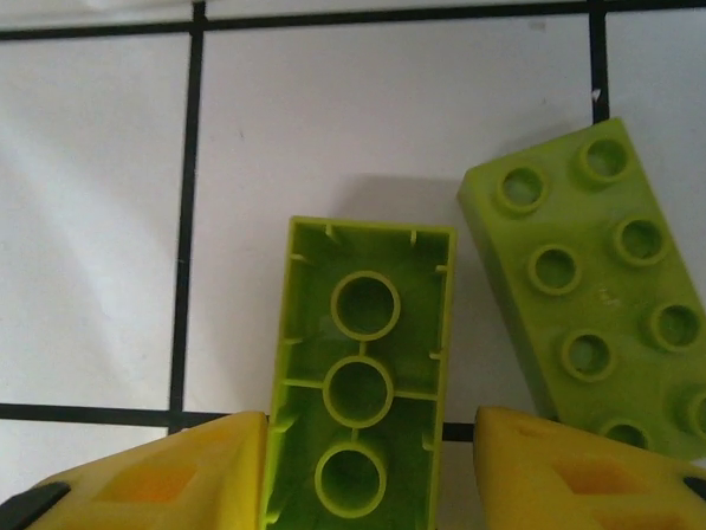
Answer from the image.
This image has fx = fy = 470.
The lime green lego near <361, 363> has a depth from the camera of 3.9 in.
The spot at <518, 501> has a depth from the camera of 2.7 in.
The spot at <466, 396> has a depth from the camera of 4.1 in.
